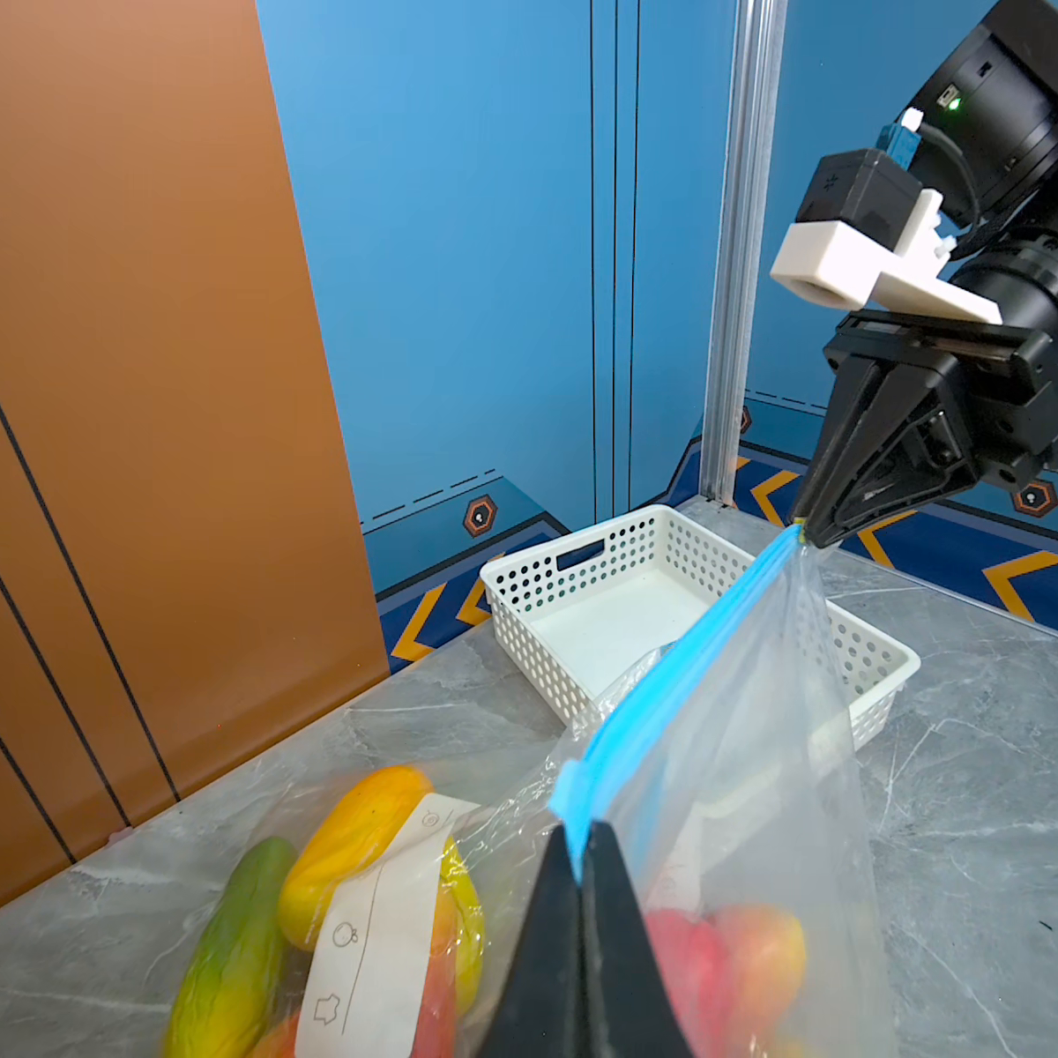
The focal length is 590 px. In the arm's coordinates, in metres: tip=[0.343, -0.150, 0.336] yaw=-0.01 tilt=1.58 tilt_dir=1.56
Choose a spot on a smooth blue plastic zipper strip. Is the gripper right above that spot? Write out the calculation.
Smooth blue plastic zipper strip: at (595, 777)
Where the gripper would land: (587, 854)
Offset right in the image ≈ 0.001 m
Offset up in the image ≈ 0.000 m
Image right, in the arm's axes = (cos(yaw), sin(yaw)) = (cos(-0.01), sin(-0.01)) = (1.000, -0.010)
Image up, in the arm's axes = (-sin(yaw), cos(yaw)) = (0.010, 1.000)
Move = offset right × image right + offset up × image up = 0.001 × (1.000, -0.010) + 0.000 × (0.010, 1.000) = (0.001, 0.000) m
Target = tip + move = (0.343, -0.150) + (0.001, 0.000) = (0.344, -0.150) m
Distance to move = √(0.001² + 0.000²) = 0.001 m
Lined up (within 0.02 m)? 0.001 < 0.02, so yes
